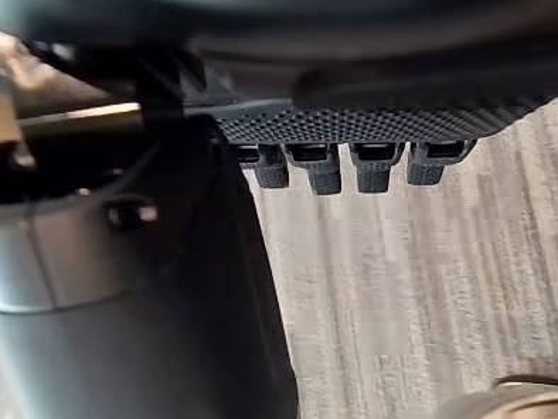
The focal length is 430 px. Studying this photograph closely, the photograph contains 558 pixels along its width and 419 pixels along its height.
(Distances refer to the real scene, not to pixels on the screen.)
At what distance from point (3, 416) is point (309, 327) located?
0.767m

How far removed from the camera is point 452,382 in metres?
0.562

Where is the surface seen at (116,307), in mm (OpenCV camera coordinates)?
(-16, 10, 44)

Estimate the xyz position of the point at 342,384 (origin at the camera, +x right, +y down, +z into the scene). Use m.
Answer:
(0.098, 0.273, 0.638)

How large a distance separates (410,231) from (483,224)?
0.350ft

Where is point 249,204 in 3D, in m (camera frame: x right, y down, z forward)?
(-0.004, -0.001, 0.069)

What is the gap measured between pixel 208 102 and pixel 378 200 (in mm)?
637

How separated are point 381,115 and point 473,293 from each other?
0.583 meters

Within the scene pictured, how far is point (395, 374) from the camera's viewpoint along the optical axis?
0.603 meters

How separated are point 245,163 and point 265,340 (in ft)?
0.150

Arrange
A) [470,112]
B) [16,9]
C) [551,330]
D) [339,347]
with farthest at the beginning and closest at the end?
[339,347]
[551,330]
[470,112]
[16,9]

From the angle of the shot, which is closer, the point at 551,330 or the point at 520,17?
the point at 520,17

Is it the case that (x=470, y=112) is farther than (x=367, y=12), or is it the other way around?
(x=470, y=112)

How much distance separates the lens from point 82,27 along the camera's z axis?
0.151 feet

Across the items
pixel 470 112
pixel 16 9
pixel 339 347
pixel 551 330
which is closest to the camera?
pixel 16 9

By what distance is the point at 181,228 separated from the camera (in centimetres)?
4.9

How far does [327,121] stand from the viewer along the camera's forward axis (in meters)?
0.073

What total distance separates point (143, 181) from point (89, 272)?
1.0cm

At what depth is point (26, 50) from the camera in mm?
46

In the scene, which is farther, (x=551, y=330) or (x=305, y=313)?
(x=305, y=313)

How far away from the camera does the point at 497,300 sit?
0.559 meters

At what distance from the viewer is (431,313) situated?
59.8 cm

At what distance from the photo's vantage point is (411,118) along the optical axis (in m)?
0.075
